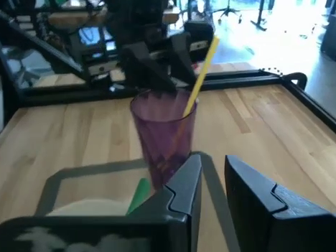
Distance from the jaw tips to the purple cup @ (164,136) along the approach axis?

17.7 centimetres.

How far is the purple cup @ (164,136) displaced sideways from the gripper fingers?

5.0 centimetres to the left.

